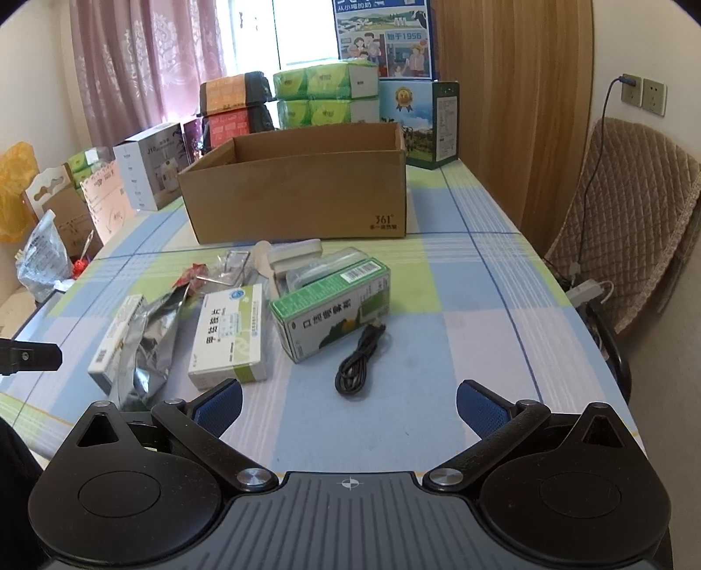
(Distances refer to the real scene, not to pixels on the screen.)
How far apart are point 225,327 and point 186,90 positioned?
66.26 inches

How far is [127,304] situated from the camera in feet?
1.077

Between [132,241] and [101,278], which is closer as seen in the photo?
[101,278]

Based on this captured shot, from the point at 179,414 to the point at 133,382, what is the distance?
0.202 meters

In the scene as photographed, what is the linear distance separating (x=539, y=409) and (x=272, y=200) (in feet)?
1.417

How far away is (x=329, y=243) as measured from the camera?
47.1 cm

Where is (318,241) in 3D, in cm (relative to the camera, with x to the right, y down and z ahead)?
(-3.8, -7.0, 37.0)

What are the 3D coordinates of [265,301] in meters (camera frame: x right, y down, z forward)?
(-0.101, -0.002, 0.377)

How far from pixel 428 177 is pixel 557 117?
1.723 ft

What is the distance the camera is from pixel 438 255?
42.5 centimetres

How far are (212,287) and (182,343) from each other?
0.254ft

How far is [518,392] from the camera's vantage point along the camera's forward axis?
25.2 cm

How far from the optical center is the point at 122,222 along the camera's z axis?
1.228 m

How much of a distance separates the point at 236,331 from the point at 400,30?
69.5cm

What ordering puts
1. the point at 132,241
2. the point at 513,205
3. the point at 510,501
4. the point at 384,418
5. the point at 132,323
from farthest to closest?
1. the point at 513,205
2. the point at 132,241
3. the point at 132,323
4. the point at 384,418
5. the point at 510,501

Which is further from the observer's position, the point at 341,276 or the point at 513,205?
the point at 513,205

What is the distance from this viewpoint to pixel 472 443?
0.223m

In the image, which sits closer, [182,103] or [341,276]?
[341,276]

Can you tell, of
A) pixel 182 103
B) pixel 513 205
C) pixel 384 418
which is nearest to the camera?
pixel 384 418

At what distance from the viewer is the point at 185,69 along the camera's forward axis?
1.215 meters

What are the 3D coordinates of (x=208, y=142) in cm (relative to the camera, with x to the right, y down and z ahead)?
(-34.6, -39.1, 67.3)

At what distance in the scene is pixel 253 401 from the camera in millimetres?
270

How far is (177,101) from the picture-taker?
132.1 cm
